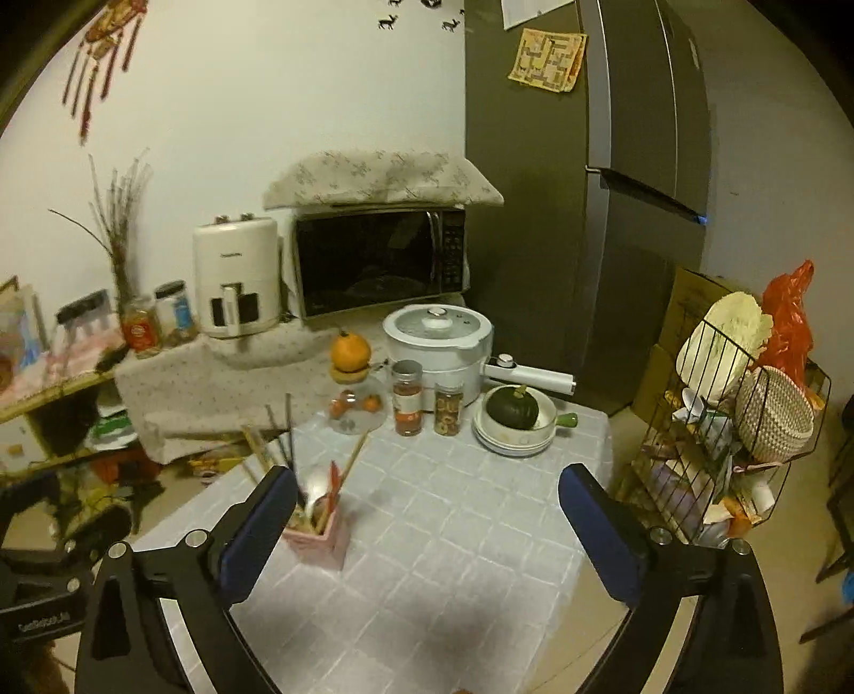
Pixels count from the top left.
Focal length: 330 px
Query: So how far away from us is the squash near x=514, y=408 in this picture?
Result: Somewhere near 58.4 cm.
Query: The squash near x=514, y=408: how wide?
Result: Looks like 10.0 cm.
